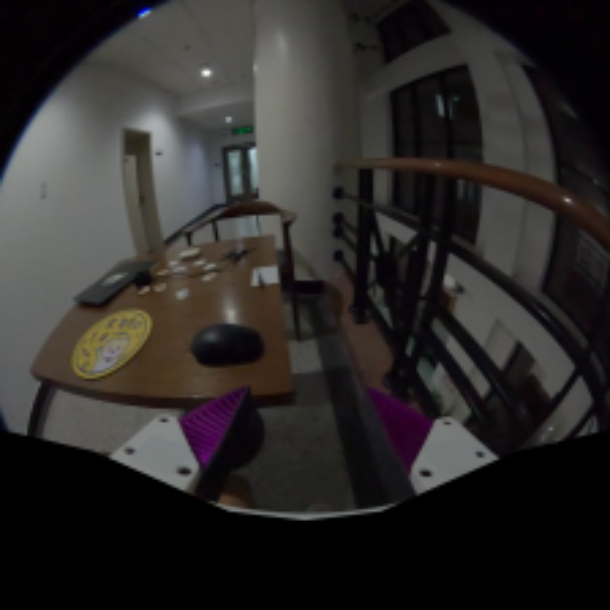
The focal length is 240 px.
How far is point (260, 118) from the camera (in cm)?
140.0
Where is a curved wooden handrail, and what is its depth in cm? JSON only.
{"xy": [453, 170], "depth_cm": 36.3}
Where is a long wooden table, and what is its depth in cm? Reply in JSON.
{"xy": [164, 349], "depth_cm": 34.6}
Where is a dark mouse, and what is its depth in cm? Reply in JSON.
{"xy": [230, 344], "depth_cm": 32.4}
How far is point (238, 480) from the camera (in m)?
0.43
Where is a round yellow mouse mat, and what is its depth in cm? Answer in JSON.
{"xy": [113, 341], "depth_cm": 35.2}
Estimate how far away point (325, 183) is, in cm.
150.2
